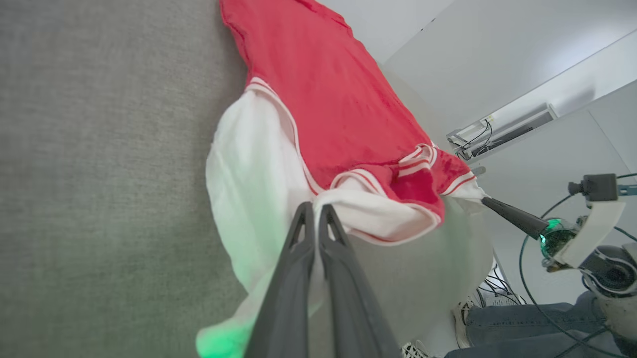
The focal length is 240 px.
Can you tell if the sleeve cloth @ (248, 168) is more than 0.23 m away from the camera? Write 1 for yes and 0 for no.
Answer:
0
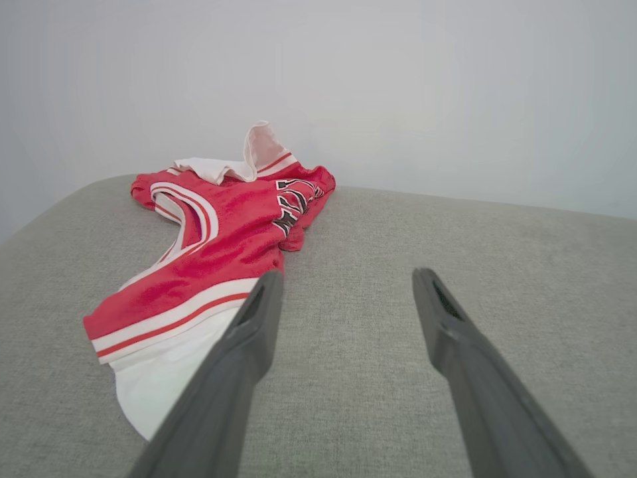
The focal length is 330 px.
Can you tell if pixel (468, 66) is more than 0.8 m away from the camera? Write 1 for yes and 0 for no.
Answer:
0
